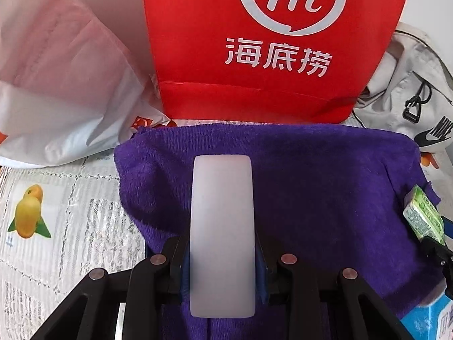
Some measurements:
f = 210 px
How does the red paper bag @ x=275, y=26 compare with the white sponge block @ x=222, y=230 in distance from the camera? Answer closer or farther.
farther

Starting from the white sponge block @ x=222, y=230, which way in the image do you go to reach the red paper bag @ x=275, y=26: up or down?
up

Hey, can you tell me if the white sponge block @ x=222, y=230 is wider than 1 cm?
yes

